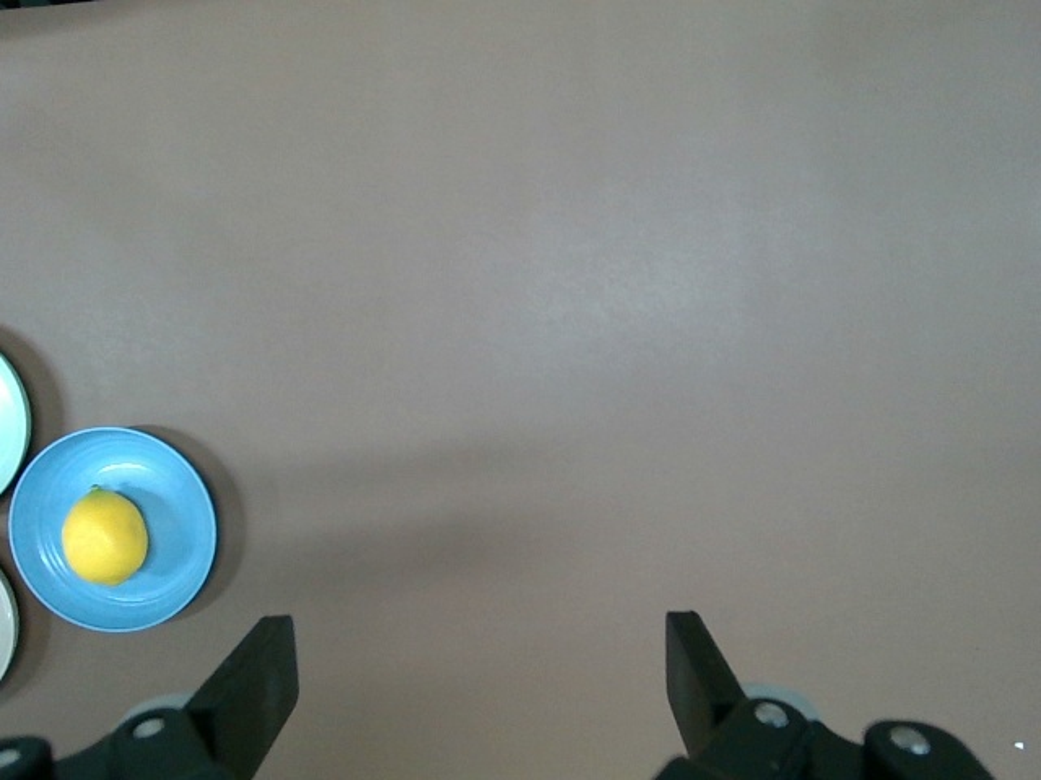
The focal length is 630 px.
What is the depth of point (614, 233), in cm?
59.2
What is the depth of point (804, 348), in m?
0.59
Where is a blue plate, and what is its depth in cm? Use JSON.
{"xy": [127, 462], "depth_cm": 60.9}
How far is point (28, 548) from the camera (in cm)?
60.1
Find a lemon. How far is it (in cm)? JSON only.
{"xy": [103, 532], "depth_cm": 55.8}
